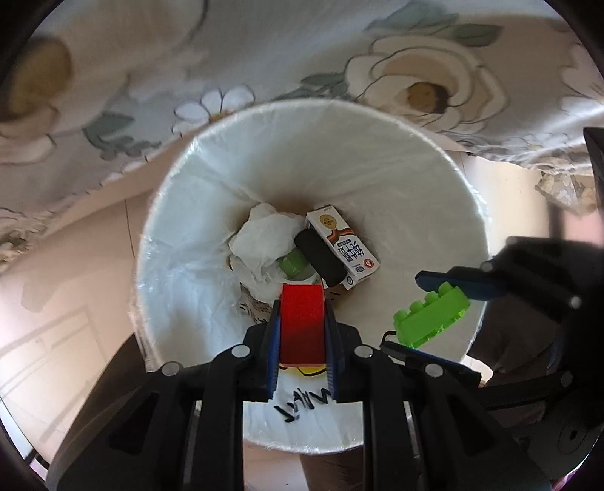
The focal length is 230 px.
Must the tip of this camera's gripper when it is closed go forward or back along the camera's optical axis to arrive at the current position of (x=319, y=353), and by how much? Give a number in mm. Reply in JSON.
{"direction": "back", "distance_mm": 34}

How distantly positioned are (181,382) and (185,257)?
4.16 inches

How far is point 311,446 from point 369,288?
0.745ft

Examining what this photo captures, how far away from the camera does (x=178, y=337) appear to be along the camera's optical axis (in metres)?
0.124

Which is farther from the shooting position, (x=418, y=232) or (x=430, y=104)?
(x=418, y=232)

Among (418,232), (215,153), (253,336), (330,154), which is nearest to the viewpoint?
(253,336)

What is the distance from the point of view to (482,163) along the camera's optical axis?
0.487 meters

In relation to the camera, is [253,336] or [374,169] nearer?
[253,336]

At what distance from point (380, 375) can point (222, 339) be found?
159mm

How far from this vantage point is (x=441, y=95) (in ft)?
0.281

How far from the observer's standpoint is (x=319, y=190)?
28.7 cm

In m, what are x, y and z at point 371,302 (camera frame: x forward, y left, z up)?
(0.294, -0.089, -0.069)

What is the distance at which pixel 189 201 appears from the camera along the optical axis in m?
0.127

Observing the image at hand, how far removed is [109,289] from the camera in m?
0.338

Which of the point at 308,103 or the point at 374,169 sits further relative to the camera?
the point at 374,169

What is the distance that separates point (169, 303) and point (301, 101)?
0.465 feet

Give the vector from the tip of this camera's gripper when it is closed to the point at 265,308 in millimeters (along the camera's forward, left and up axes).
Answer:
(208, 59, -51)

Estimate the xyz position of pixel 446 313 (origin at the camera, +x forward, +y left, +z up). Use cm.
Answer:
(10.6, -7.7, -3.4)

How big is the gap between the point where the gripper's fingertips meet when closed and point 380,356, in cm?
6.2

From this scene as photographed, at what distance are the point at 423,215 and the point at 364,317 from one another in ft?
0.499

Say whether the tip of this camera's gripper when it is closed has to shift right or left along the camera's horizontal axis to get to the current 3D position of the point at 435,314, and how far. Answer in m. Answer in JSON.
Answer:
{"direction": "right", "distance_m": 0.071}

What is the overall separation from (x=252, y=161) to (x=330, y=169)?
8.4cm

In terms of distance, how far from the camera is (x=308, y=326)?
4.03 inches

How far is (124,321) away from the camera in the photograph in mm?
350

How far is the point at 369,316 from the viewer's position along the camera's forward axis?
27.9 cm

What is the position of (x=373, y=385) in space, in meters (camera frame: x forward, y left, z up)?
(0.062, -0.022, -0.043)

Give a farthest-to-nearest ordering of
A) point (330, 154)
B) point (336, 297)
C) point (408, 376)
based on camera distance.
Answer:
1. point (336, 297)
2. point (330, 154)
3. point (408, 376)
